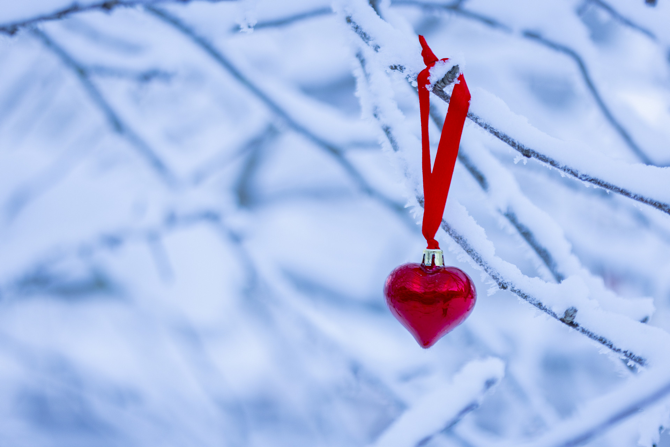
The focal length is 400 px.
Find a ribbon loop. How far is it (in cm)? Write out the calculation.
Location: (445, 146)
Edges: (425, 39), (435, 248)
Span in the image = sqrt((435 - 425)^2 + (248 - 39)^2) = 209 px
Physical span: about 11.6 cm
Distance from the camera = focal length * physical span / span in the image = 400 * 11.6 / 209 = 22.2 cm
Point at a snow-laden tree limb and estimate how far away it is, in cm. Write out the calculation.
Location: (278, 109)
Edges: (148, 6), (409, 223)
Span in the image = sqrt((409 - 148)^2 + (223 - 6)^2) = 339 px
Physical span: about 31.6 cm
Distance from the camera = focal length * physical span / span in the image = 400 * 31.6 / 339 = 37.3 cm
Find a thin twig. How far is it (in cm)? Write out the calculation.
Location: (510, 285)
Edges: (357, 54), (641, 365)
Span in the image = sqrt((641 - 357)^2 + (365 - 54)^2) = 421 px
Physical span: about 22.8 cm
Distance from the camera = focal length * physical span / span in the image = 400 * 22.8 / 421 = 21.7 cm
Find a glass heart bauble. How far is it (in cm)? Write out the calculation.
Location: (429, 299)
Edges: (384, 292), (474, 306)
Span in the image = sqrt((474 - 384)^2 + (306 - 292)^2) = 91 px
Physical span: about 5.3 cm
Distance from the camera = focal length * physical span / span in the image = 400 * 5.3 / 91 = 23.3 cm
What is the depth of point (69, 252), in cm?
47.0
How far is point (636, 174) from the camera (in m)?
0.205
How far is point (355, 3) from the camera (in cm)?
23.6
